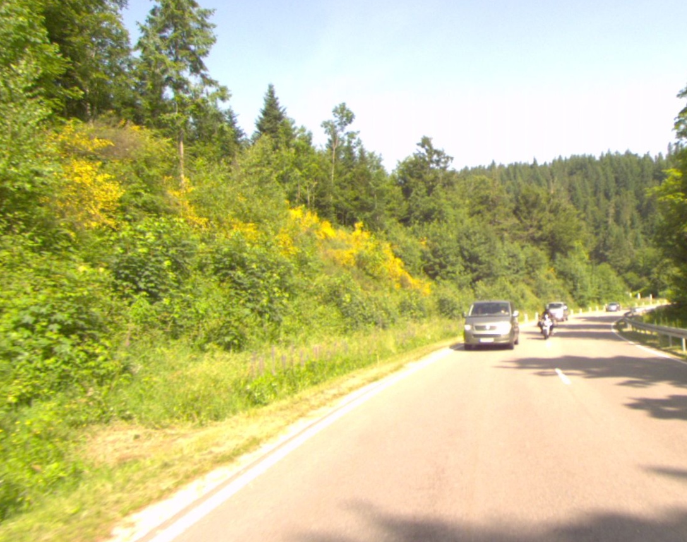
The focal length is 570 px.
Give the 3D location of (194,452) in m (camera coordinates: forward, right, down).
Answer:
(8.37, -1.94, 2.49)

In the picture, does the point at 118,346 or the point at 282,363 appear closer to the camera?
the point at 118,346

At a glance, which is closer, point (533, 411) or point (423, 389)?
point (533, 411)

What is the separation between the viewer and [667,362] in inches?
588

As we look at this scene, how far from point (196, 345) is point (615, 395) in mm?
9729

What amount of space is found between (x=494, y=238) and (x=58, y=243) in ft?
185

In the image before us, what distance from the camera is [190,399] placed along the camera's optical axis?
11512 mm

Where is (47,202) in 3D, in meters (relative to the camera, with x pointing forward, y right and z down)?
(13.77, -5.84, -1.34)

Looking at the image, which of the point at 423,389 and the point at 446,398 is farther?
the point at 423,389

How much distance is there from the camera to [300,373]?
590 inches

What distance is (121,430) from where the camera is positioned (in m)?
9.85

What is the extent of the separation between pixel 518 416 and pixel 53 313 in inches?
297

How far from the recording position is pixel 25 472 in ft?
24.5

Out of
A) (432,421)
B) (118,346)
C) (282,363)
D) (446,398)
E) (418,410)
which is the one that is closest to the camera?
(432,421)

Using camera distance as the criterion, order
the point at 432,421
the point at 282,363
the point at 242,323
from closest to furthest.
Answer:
1. the point at 432,421
2. the point at 282,363
3. the point at 242,323

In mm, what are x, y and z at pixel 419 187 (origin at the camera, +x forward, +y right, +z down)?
(76505, 10566, -10966)

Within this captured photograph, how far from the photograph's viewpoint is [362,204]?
245 ft

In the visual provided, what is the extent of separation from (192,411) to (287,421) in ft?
6.93

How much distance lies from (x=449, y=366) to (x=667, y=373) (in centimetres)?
608

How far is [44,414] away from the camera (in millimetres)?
9238

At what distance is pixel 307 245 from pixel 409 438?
25536 millimetres

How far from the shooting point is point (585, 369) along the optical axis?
46.5ft

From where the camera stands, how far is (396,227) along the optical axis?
69762 mm
